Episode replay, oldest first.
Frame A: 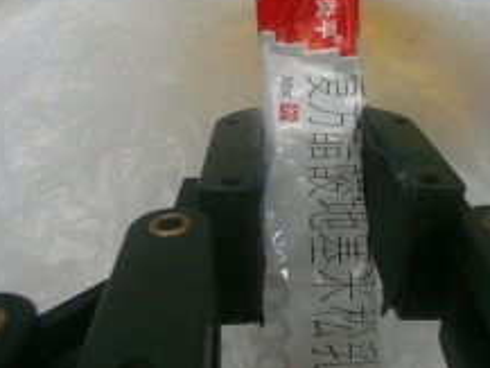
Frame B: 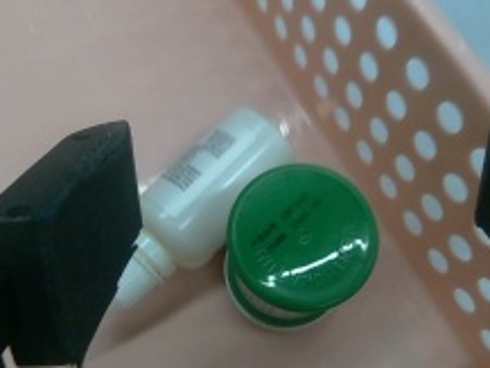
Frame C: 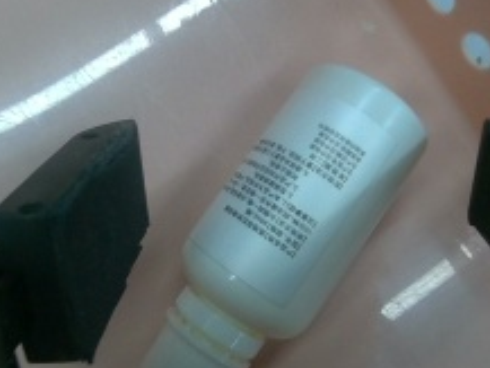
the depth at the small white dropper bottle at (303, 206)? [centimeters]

Around 9.1 cm.

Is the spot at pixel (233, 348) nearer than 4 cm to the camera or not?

No

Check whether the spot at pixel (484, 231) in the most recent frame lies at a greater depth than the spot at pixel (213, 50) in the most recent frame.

No

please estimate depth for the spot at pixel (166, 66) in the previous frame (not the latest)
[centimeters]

Maybe 20.6 cm.

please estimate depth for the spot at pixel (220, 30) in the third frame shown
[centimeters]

Depth: 12.4 cm.

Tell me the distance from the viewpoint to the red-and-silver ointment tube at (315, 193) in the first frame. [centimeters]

The red-and-silver ointment tube at (315, 193) in the first frame sits about 9.4 cm away.

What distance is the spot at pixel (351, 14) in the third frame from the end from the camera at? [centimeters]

I'd estimate 9.4 cm.

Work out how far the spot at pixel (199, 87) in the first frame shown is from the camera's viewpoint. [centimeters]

The depth is 17.2 cm.

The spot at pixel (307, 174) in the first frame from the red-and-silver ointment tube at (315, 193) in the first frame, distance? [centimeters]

I get 0.4 cm.

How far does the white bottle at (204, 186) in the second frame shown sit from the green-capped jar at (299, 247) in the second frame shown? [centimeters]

~4.2 cm

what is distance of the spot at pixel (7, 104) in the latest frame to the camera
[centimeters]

Looks like 12.1 cm.

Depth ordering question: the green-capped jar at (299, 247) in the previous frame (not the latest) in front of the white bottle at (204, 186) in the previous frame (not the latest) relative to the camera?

Yes

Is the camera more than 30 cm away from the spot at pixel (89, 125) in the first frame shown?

No

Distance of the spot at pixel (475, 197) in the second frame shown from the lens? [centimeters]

That's 13.0 cm.

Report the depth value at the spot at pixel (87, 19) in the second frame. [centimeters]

21.3 cm or so.

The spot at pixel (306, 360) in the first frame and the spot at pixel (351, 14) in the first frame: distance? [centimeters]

About 6.6 cm.

